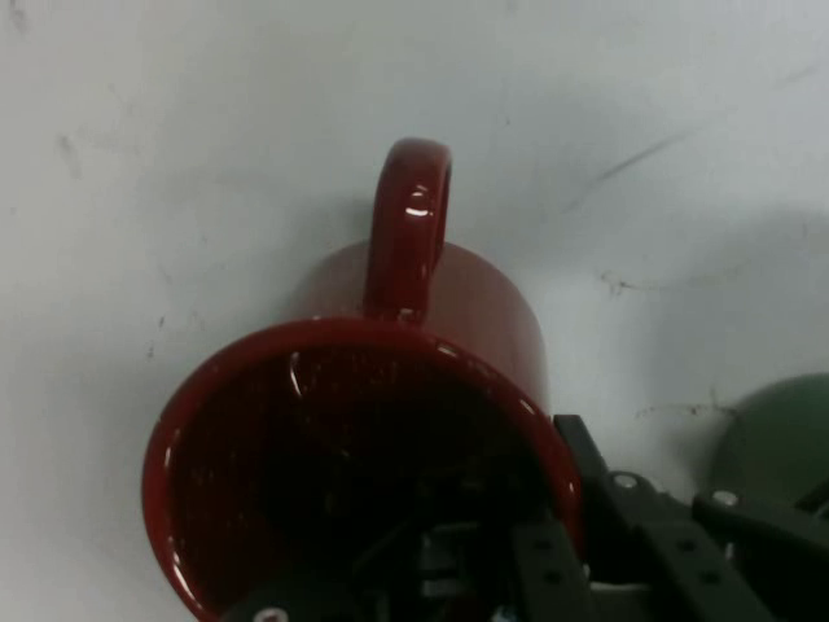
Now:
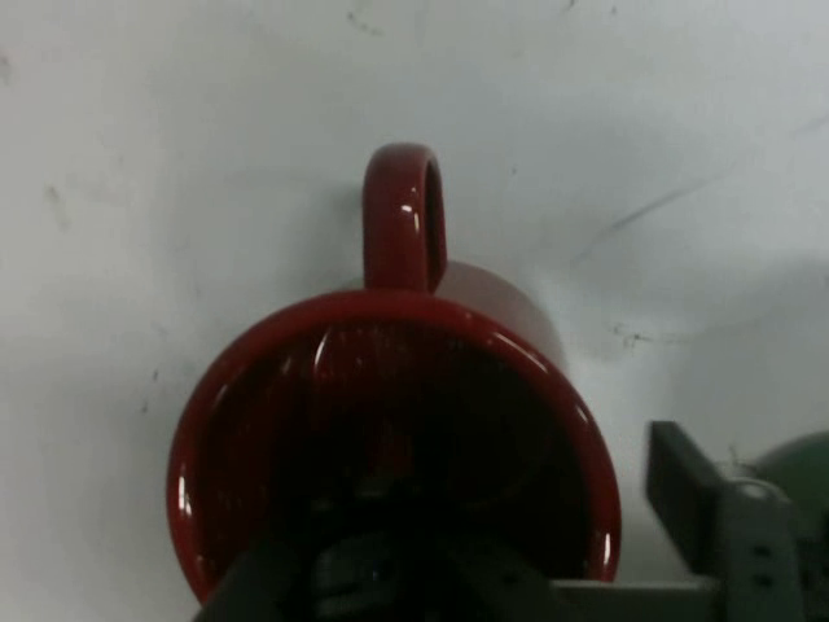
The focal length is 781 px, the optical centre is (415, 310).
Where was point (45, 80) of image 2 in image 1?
[59, 34]
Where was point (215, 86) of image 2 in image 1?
[221, 39]
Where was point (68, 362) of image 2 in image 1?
[77, 308]
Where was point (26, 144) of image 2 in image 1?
[39, 95]
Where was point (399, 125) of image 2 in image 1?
[397, 78]
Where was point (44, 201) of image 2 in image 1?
[56, 151]
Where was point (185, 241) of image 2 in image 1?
[191, 191]
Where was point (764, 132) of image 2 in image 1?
[746, 86]
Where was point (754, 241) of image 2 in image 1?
[735, 191]
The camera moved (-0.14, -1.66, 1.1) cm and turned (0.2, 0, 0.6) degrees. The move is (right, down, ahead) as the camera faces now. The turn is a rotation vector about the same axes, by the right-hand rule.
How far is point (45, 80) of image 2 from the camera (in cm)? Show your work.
In image 1: (59, 34)
Lens distortion: small
Corrected for the turn = (59, 34) rotated by (-0.2, 0, -0.6) degrees = (57, 41)
Shift in y = 41 - 80 = -39 px
Pixels from centre = 41 - 310 = -269 px
Depth = (focal length * move down - pixels from centre * move ahead) / shift = (781 * (-1.66) - (-269) * 1.1) / (-39) = (-1296.46 - (-295.9)) / (-39) = -1000.56 / (-39) = 25.7 cm
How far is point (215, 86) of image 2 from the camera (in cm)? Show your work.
In image 1: (221, 39)
Lens distortion: small
Corrected for the turn = (221, 39) rotated by (-0.2, 0, -0.6) degrees = (218, 44)
Shift in y = 44 - 86 = -42 px
Pixels from centre = 44 - 310 = -266 px
Depth = (focal length * move down - pixels from centre * move ahead) / shift = (781 * (-1.66) - (-266) * 1.1) / (-42) = (-1296.46 - (-292.6)) / (-42) = -1003.86 / (-42) = 23.9 cm
